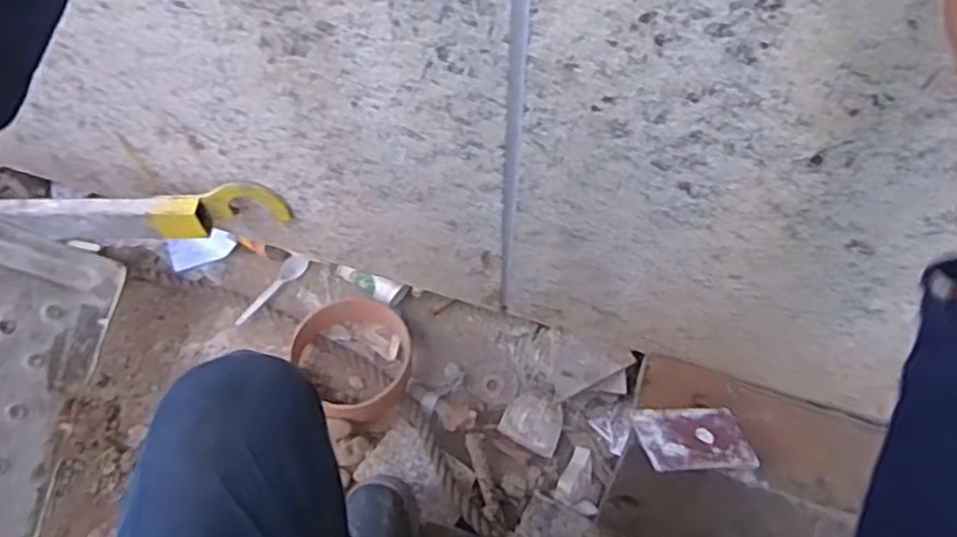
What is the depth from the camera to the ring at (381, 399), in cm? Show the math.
Edge pixels: (351, 297), (351, 422)
Physical size parallel to the image plane: about 16.9 cm
Size in pixels = 422 - 297 = 125 px
Focal length: about 710 px
Distance from the camera = focal length * physical size / size in pixels = 710 * 16.9 / 125 = 96.0 cm
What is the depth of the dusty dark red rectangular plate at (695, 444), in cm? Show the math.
Edge pixels: (631, 415), (759, 465)
Physical size parallel to the image plane: about 14.7 cm
Size in pixels = sqrt((759 - 631)^2 + (465 - 415)^2) = 137 px
Distance from the camera = focal length * physical size / size in pixels = 710 * 14.7 / 137 = 76.2 cm
